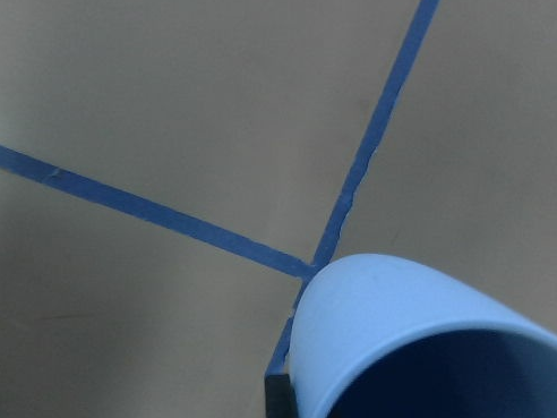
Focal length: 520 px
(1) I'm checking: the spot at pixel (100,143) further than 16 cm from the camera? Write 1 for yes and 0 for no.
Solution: 1
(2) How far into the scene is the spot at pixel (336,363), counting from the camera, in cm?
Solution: 15 cm
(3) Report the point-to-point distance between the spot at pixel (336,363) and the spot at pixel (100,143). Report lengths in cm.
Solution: 16 cm
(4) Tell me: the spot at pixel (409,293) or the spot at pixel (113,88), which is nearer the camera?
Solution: the spot at pixel (409,293)
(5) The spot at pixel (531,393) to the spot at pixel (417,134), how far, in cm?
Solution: 15 cm
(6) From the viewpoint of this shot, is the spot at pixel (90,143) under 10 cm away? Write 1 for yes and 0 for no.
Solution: 0
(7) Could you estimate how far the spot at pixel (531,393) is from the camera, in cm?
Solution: 17 cm
